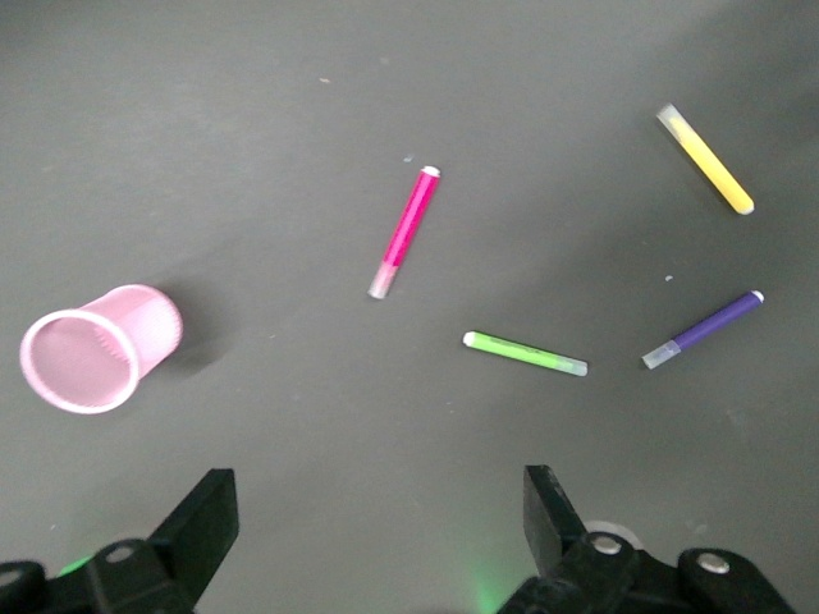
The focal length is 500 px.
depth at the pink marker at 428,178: 0.458 metres.
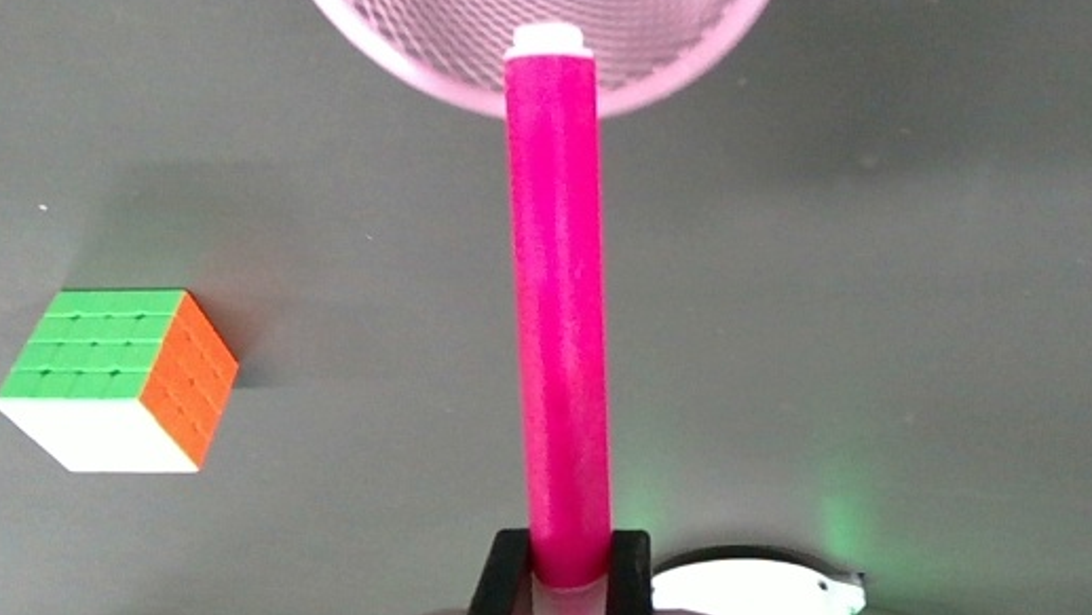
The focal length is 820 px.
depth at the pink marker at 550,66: 0.123 metres.
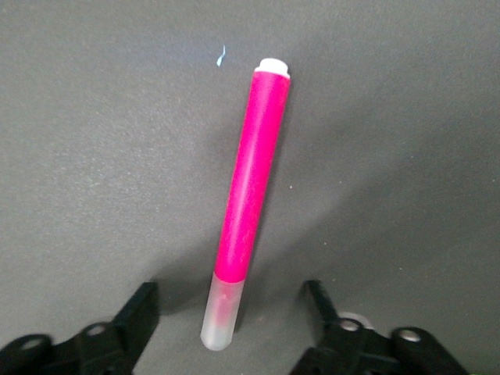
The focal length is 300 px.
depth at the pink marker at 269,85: 0.127 metres.
